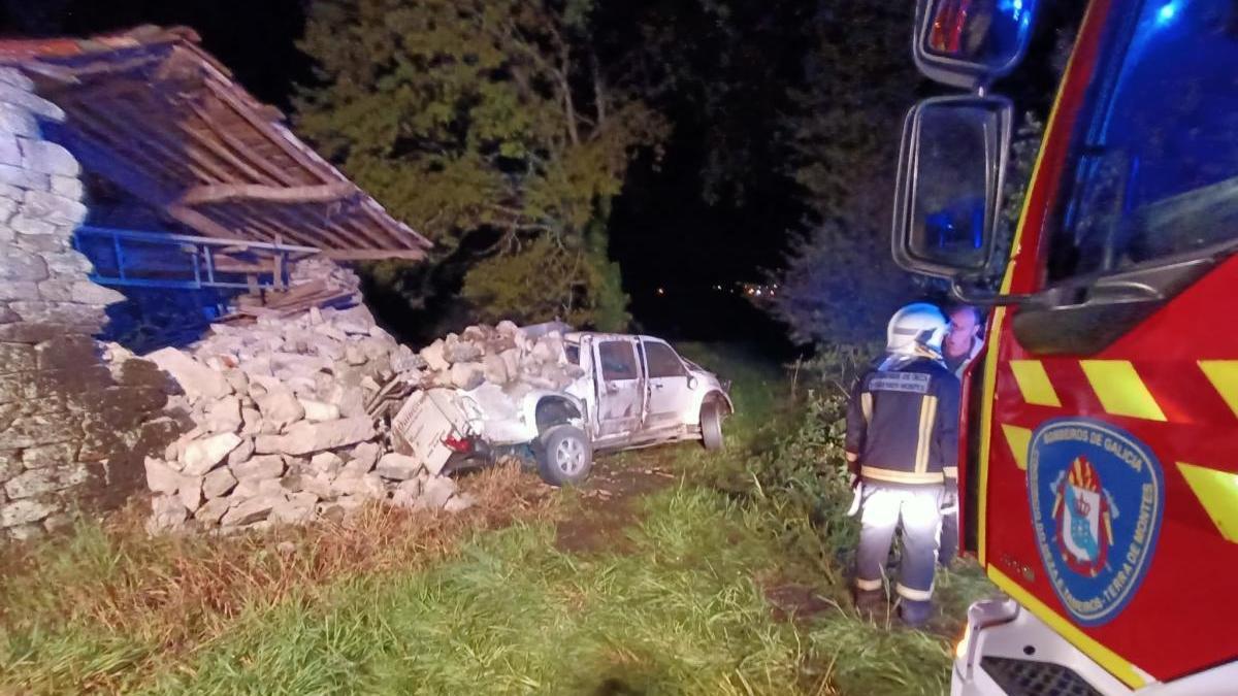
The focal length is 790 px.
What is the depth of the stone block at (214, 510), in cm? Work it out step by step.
Endpoints: (202, 524), (229, 496)
True size ~ 28.5 cm
Size in the image = sqrt((229 - 202)**2 + (524 - 496)**2) = 39 px
Depth = focal length * true size / size in the image = 790 * 28.5 / 39 = 577.3 cm
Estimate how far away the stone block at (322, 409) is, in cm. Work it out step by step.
Endpoints: (303, 411), (339, 411)
True size ~ 28.3 cm
Size in the image = 339 - 303 = 36 px
Depth = focal length * true size / size in the image = 790 * 28.3 / 36 = 621.0 cm
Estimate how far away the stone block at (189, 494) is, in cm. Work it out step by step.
Endpoints: (190, 476), (190, 512)
True size ~ 25.7 cm
Size in the image = 512 - 476 = 36 px
Depth = focal length * true size / size in the image = 790 * 25.7 / 36 = 564.0 cm
